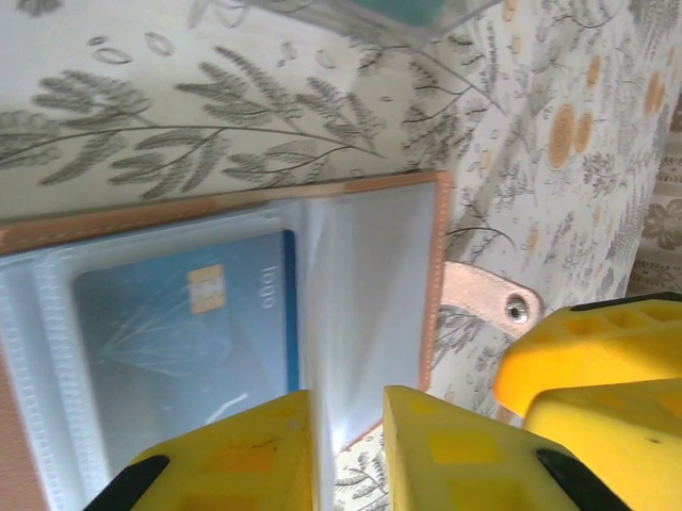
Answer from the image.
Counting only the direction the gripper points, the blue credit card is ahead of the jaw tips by 0.010 m.
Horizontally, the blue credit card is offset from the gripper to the left.
